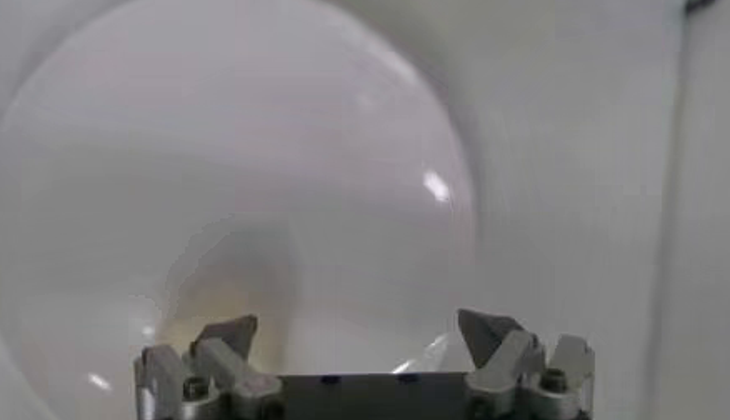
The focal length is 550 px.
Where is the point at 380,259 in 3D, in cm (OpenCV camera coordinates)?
(1.1, 3.4, 38.4)

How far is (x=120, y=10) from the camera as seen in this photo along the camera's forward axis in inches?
13.27

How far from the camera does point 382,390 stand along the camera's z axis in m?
0.164

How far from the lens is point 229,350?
17.9 cm

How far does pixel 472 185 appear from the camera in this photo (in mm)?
386

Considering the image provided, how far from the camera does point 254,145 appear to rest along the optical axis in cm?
37.3

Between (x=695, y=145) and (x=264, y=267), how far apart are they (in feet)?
1.108

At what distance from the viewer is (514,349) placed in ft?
0.615

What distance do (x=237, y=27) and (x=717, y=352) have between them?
38.7 centimetres

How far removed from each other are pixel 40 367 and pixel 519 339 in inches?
11.30

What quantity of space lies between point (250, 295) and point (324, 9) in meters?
0.197

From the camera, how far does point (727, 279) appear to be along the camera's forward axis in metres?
0.376

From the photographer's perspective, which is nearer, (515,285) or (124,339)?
(124,339)

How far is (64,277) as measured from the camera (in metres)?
0.337

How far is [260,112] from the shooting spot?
37.3cm

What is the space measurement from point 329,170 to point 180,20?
0.137m

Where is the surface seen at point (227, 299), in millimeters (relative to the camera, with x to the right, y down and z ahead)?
(-92, 59, 362)

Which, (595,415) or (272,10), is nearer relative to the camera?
(272,10)

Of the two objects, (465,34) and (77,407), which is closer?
(77,407)

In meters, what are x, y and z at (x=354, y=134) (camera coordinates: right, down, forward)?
(-0.008, -0.053, 0.383)

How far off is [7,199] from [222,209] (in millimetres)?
129
